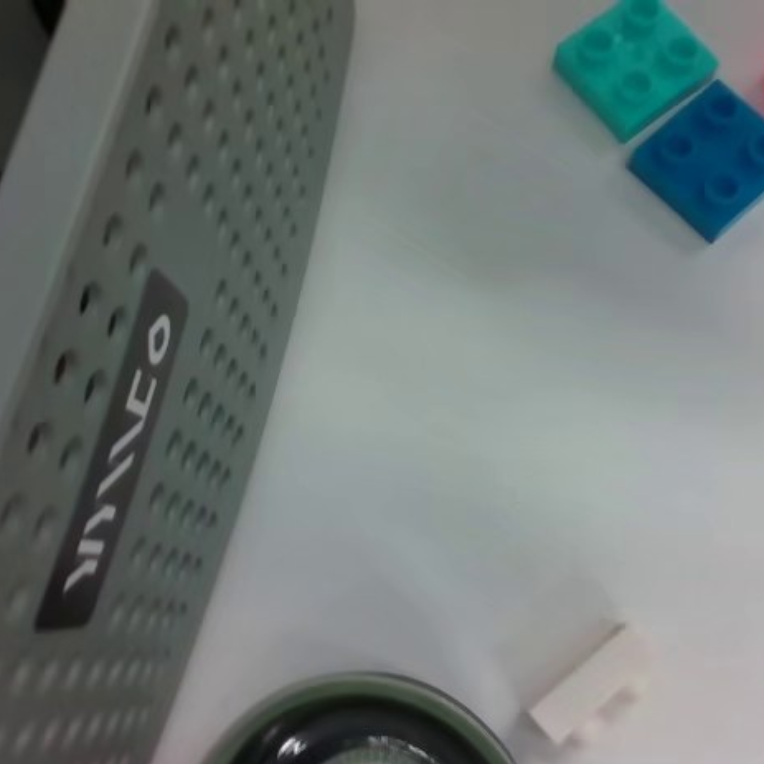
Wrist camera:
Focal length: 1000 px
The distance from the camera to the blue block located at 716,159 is 0.27 metres.
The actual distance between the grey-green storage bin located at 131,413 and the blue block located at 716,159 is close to 0.18 metres.
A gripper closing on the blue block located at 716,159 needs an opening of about 0.03 metres.
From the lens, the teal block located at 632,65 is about 0.28 metres away.
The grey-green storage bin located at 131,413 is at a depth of 0.16 metres.
